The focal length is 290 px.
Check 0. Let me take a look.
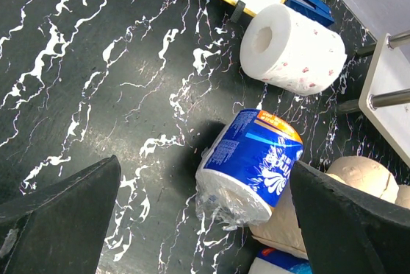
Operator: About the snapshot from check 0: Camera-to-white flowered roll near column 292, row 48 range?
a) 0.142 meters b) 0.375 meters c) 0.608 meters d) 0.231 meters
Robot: b)
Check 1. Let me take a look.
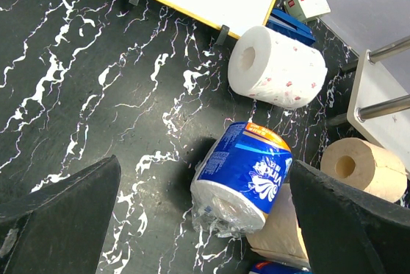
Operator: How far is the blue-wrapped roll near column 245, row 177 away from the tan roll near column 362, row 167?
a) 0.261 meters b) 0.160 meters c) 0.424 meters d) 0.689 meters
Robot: a)
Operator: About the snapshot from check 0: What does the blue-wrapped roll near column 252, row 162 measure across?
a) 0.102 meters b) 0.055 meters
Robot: a)
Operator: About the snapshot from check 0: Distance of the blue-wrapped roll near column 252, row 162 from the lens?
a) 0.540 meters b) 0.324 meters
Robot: b)
